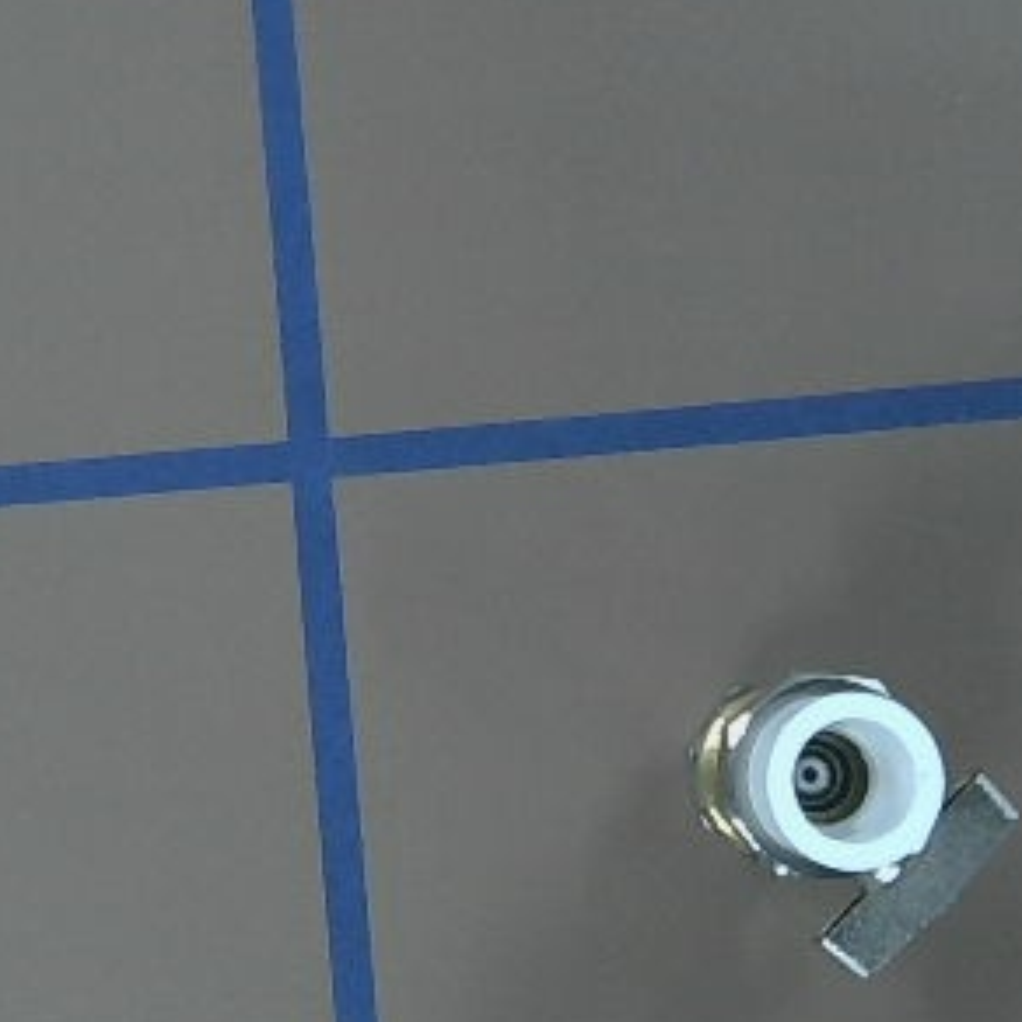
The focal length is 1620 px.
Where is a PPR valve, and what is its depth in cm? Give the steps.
Position in the image: (820, 771)
Opposite edges: (771, 869), (920, 721)
Apparent size = sqrt((920 - 771)**2 + (869 - 721)**2) = 210 px
Real size ~ 4.1 cm
Depth = focal length * real size / apparent size = 1620 * 4.1 / 210 = 31.6 cm
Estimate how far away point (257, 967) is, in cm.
39.3
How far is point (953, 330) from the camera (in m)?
0.401
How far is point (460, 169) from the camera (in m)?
0.401
